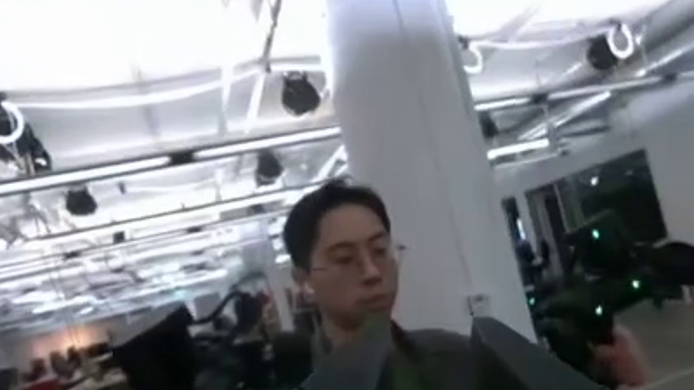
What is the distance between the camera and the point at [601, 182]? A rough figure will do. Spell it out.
five hundred forty-four centimetres

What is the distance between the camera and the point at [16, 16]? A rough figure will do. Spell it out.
two hundred ninety-two centimetres

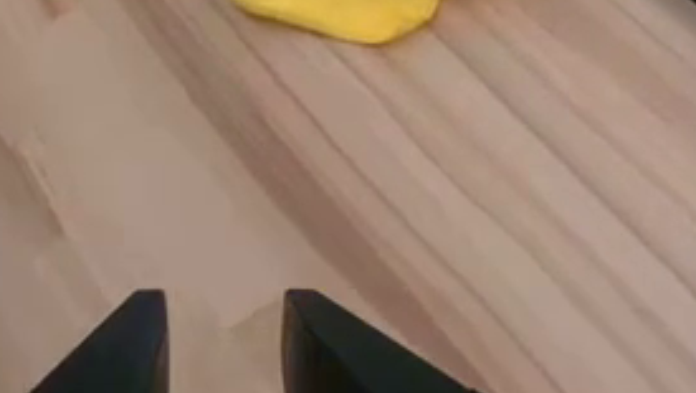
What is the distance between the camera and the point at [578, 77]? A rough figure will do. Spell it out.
fifty-three centimetres

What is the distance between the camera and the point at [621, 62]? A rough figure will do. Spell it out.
fifty-three centimetres

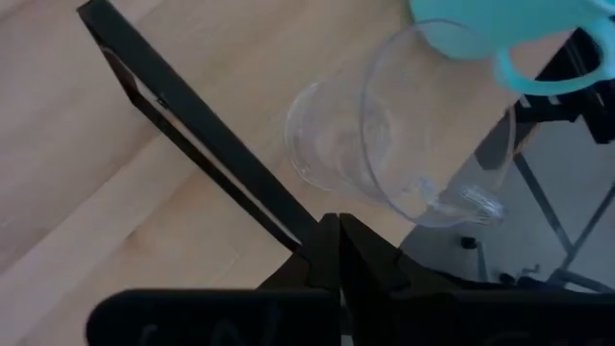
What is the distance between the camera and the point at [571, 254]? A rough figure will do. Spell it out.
two hundred five centimetres

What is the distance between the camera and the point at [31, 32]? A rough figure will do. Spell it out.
twenty-five centimetres

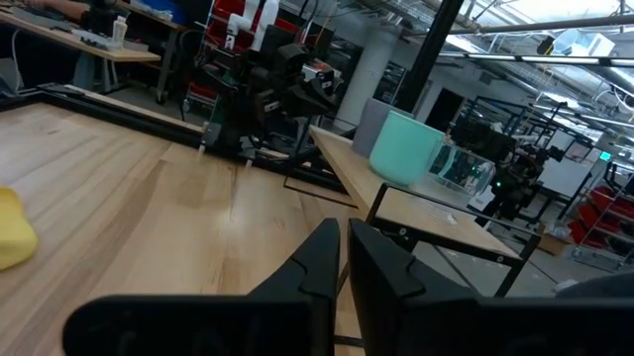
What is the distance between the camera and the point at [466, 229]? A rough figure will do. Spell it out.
thirty-nine centimetres

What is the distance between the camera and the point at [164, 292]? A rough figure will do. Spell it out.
thirty-two centimetres

